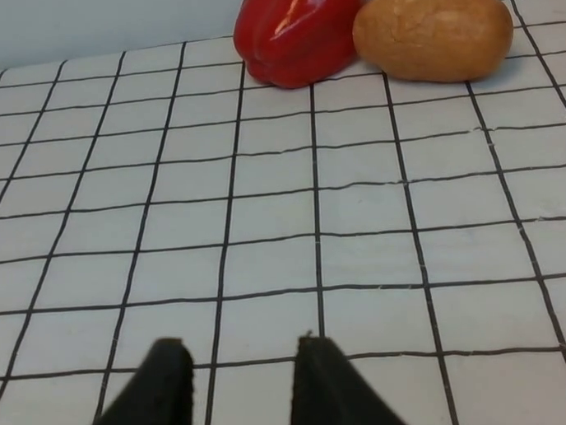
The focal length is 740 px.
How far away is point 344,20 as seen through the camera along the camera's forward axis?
46.0 centimetres

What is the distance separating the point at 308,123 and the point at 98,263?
15.5 cm

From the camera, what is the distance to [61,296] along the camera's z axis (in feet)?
1.166

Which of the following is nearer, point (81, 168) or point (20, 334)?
point (20, 334)

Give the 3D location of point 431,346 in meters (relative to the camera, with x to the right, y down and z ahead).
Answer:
(0.060, 0.054, 0.307)

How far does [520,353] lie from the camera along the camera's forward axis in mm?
300

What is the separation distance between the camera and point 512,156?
397 millimetres

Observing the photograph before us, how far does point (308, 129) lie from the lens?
1.446 feet

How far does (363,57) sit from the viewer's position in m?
0.469

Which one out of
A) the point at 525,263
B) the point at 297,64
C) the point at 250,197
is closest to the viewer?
the point at 525,263

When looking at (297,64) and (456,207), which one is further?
(297,64)

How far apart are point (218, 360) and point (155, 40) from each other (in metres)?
0.320

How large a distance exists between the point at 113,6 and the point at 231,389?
344mm

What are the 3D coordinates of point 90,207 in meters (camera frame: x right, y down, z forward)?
(-0.108, -0.003, 0.408)

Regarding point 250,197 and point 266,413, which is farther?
point 250,197

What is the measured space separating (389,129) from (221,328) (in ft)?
0.549

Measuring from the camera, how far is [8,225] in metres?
0.404

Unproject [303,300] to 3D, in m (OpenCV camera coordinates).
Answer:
(0.009, 0.039, 0.335)

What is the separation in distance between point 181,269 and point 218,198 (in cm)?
5.6

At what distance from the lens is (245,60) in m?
0.478

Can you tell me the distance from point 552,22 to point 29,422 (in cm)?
40.1

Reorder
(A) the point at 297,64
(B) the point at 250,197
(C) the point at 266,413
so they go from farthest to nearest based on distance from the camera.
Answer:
(A) the point at 297,64 > (B) the point at 250,197 > (C) the point at 266,413

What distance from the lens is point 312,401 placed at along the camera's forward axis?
3.82 inches
